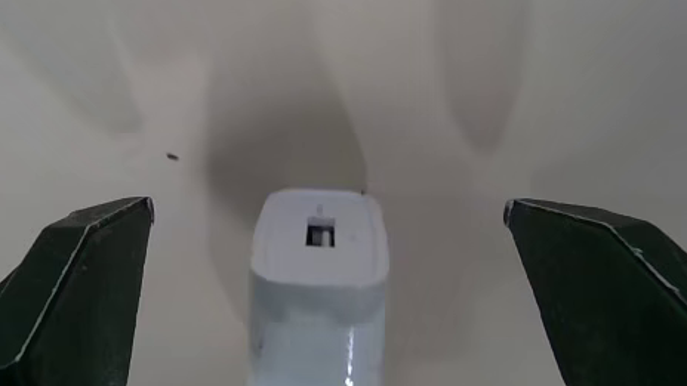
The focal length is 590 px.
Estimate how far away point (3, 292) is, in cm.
6.6
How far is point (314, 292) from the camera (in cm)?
9.6
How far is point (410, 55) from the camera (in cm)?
11.8
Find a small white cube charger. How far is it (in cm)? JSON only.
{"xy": [320, 329], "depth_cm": 9.7}
